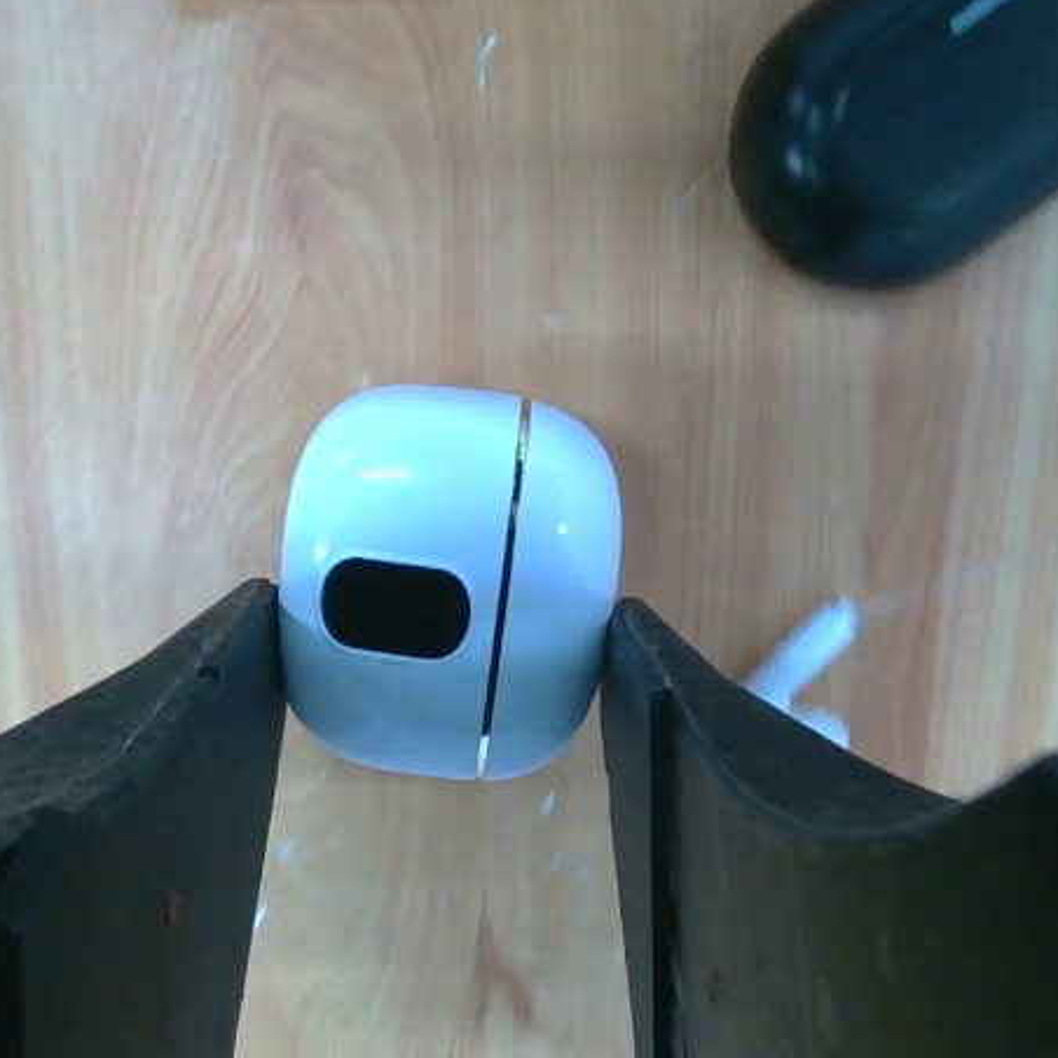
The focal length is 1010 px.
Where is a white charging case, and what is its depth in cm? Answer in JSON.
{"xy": [455, 518], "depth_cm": 12.3}
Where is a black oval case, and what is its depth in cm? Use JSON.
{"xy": [993, 52], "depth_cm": 11.8}
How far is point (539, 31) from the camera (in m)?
0.140
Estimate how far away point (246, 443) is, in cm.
15.4
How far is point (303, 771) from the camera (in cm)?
16.7
